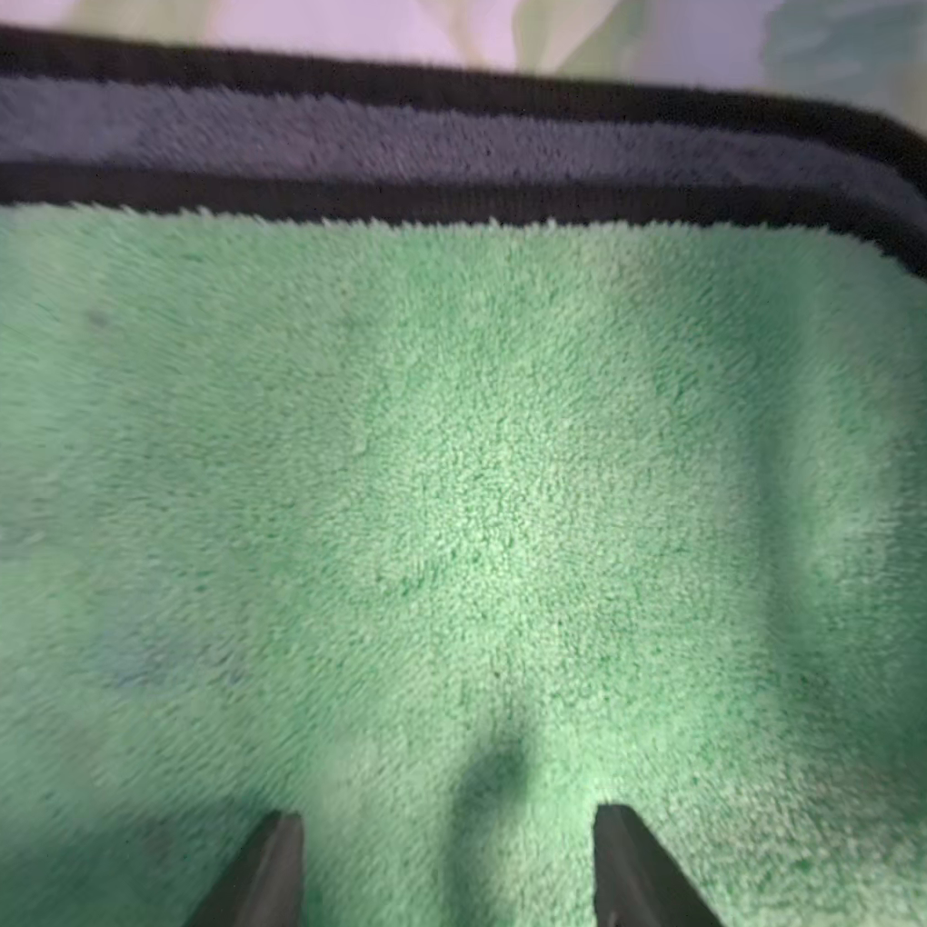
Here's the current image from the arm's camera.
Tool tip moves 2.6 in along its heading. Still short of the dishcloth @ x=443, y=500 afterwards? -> no
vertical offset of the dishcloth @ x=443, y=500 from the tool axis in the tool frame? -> 1.3 in up
